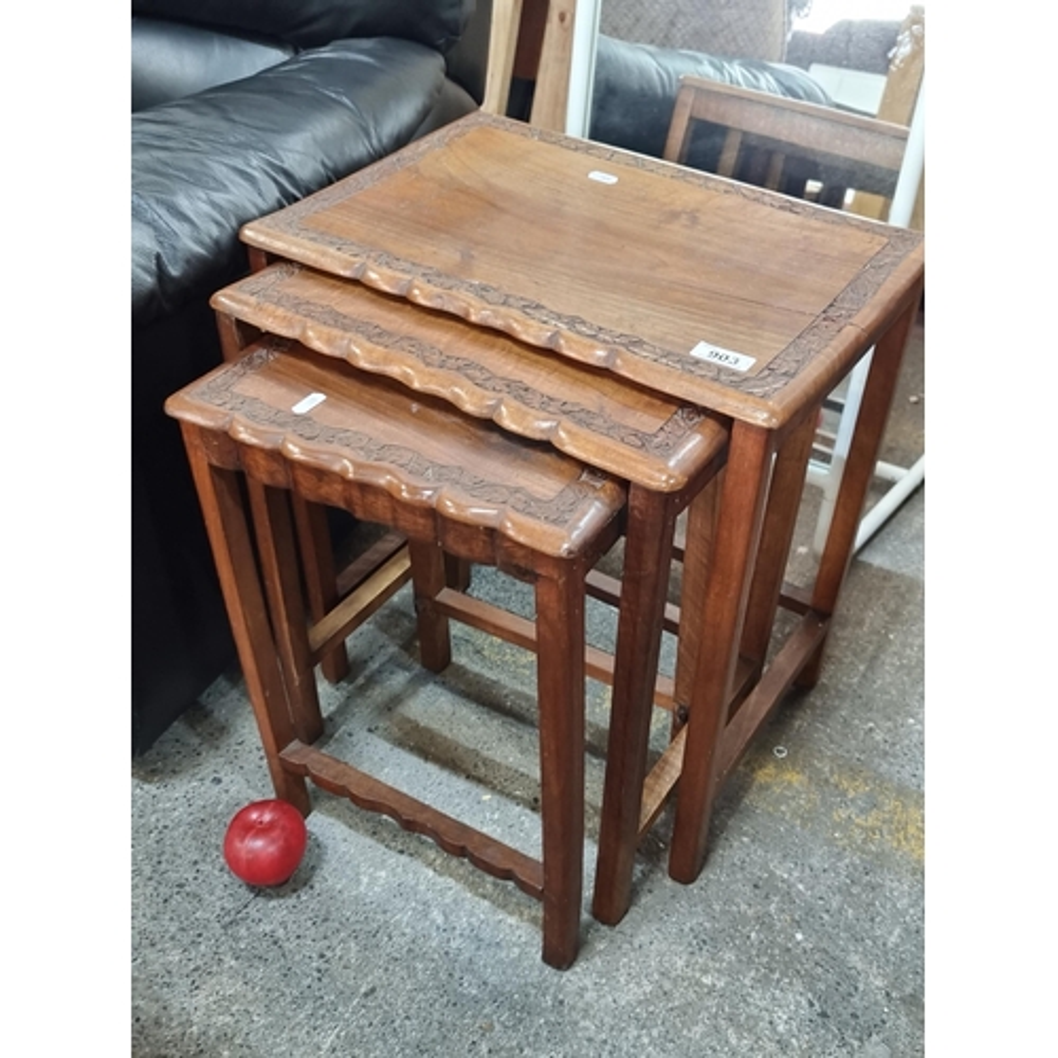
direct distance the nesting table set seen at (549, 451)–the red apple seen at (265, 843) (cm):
44
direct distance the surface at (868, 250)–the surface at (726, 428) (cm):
22
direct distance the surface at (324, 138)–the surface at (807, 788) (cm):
73
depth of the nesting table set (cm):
115
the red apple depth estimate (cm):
135
